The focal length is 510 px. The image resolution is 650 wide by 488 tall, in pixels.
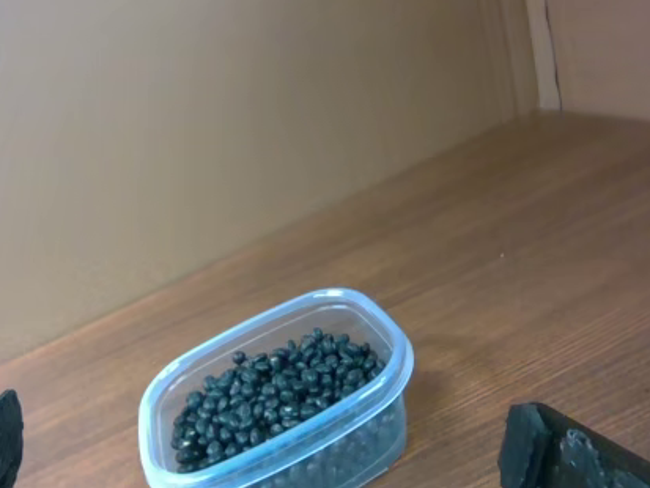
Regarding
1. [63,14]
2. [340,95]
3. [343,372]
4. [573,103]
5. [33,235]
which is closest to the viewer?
[343,372]

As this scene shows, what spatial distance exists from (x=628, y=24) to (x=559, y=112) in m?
0.135

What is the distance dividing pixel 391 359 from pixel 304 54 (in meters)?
0.426

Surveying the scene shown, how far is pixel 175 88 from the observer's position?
1.809ft

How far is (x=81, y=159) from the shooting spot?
53.9 centimetres

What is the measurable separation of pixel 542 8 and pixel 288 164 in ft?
1.214

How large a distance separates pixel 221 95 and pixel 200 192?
0.116 metres

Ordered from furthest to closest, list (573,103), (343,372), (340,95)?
(573,103) > (340,95) > (343,372)

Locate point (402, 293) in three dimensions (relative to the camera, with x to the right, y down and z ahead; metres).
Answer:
(0.065, 0.043, 0.451)

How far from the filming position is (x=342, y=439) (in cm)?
26.5

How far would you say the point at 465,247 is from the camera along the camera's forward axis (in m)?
0.482

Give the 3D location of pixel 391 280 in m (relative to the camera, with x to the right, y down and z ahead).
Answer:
(0.058, 0.033, 0.474)

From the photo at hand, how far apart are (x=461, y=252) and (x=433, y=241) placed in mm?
39

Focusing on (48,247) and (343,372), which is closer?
(343,372)

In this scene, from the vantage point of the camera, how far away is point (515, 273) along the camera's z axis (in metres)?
0.427

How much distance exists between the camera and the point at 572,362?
334mm

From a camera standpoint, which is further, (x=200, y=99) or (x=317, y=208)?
(x=317, y=208)

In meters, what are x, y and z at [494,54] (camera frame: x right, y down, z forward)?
(0.216, -0.244, 0.677)

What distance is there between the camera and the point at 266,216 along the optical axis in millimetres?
639

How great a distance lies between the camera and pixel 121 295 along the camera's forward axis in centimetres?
60.6

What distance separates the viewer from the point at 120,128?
0.544m

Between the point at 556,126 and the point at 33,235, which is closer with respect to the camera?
the point at 33,235

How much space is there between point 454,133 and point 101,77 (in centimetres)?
44.4
